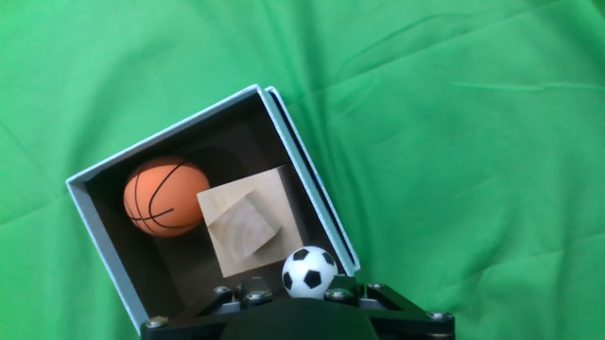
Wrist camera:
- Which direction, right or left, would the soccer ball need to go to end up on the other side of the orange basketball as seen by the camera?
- Left.
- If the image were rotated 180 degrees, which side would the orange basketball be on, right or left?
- Right.
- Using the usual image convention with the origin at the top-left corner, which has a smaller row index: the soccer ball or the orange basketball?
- The orange basketball.
